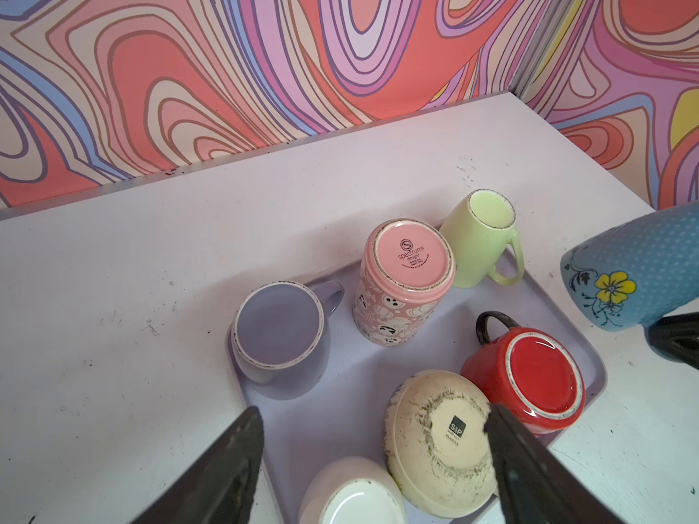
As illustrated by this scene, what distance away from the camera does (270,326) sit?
25.2cm

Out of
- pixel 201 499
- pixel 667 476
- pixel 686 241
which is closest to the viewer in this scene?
pixel 201 499

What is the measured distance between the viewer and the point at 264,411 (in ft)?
0.971

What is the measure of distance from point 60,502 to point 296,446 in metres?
0.182

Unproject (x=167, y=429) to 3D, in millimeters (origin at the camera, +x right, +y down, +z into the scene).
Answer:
(-164, 144, 287)

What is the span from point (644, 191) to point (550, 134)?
0.218 m

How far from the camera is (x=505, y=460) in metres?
0.078

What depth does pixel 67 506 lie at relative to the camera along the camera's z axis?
0.847 ft

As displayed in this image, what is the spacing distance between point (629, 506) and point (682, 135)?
591mm

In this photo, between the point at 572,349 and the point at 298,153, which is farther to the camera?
the point at 298,153

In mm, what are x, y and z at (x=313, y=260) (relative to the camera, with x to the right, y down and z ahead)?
(-44, -2, 390)

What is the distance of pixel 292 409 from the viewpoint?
29.8 cm

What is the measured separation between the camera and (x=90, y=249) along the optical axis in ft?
1.239

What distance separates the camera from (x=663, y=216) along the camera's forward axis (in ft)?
0.667

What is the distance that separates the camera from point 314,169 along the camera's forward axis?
1.568ft

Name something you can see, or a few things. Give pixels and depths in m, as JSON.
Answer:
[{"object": "lilac mug", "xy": [278, 331], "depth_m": 0.251}, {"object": "blue dotted mug", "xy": [652, 267], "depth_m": 0.201}]

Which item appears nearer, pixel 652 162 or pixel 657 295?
pixel 657 295

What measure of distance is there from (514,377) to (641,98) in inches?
24.99
